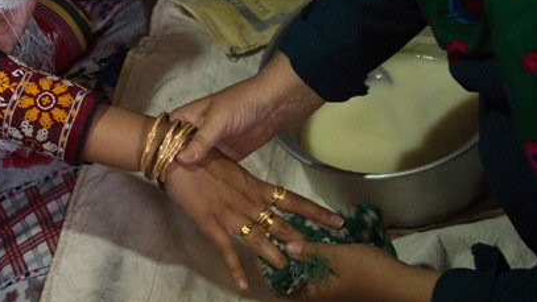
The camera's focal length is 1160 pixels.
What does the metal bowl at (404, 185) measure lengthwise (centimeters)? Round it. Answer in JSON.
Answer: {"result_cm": 23}
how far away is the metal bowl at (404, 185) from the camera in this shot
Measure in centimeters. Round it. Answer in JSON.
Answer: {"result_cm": 101}
